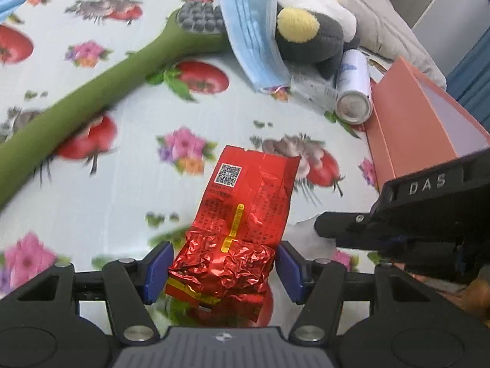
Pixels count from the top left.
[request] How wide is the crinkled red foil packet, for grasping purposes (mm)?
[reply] around 47mm
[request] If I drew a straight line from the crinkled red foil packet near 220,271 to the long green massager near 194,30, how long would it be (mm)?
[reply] around 311mm
